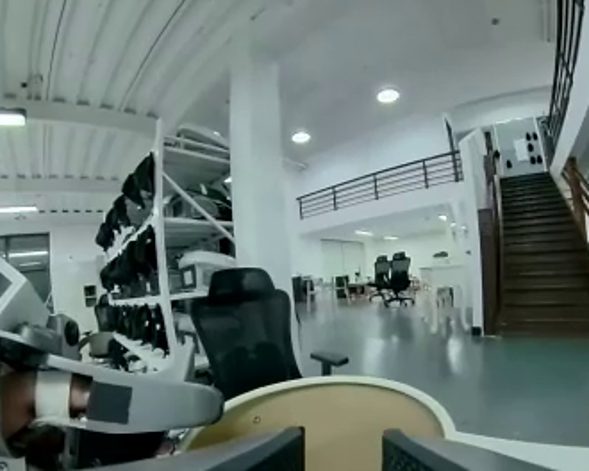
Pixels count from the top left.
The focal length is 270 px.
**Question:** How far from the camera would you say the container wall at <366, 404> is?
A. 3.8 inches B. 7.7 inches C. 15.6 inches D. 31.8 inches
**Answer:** B

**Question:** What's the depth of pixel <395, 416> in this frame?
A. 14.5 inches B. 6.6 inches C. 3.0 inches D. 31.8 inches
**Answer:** B

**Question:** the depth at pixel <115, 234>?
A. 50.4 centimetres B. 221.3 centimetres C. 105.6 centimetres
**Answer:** B

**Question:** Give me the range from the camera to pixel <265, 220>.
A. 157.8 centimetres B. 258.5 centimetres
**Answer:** A

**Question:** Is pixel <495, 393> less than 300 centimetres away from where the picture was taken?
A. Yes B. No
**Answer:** A

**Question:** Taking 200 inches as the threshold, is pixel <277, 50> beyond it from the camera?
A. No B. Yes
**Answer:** A

